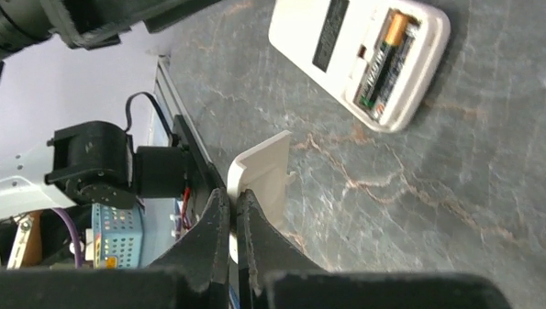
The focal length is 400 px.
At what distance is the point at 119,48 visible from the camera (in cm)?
66.9

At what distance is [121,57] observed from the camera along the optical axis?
2.225 feet

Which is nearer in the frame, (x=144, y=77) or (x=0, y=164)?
(x=0, y=164)

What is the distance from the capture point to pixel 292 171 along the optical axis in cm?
27.1

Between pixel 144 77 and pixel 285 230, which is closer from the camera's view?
pixel 285 230

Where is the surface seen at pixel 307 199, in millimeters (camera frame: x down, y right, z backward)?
(28, 21, -253)

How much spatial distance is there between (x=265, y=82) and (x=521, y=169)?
20.4 centimetres

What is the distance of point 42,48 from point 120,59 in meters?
0.125

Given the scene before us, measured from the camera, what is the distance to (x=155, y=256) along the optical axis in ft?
2.210

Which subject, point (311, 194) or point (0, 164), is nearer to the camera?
point (311, 194)

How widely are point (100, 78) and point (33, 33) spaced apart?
466mm

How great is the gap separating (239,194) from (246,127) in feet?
0.703

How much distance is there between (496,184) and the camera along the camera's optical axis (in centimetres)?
14.5

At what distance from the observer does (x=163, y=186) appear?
1.459 ft

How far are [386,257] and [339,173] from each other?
0.053 metres

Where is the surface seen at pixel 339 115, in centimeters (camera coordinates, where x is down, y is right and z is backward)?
(-2.2, 3.7, -22.7)

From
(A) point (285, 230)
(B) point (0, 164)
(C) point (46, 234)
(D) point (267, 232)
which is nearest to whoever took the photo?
(D) point (267, 232)

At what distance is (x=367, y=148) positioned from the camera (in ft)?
0.671

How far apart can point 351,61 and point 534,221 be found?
0.098 metres

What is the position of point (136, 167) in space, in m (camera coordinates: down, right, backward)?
(0.014, -0.153, -0.431)

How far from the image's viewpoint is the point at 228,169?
1.258ft

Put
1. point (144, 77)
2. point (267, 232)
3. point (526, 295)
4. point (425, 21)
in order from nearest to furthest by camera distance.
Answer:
point (267, 232)
point (526, 295)
point (425, 21)
point (144, 77)

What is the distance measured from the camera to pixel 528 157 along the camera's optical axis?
136 mm
